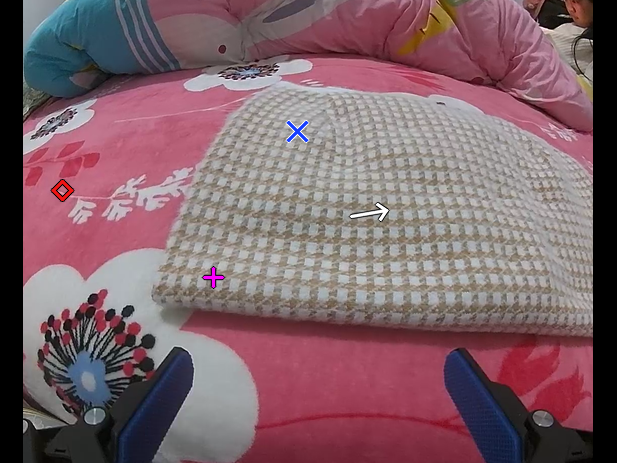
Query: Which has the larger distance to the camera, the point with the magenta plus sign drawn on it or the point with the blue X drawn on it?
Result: The point with the blue X drawn on it
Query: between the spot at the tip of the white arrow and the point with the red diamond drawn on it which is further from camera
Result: The point with the red diamond drawn on it
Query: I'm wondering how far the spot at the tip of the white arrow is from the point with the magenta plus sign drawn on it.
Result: 0.131 m
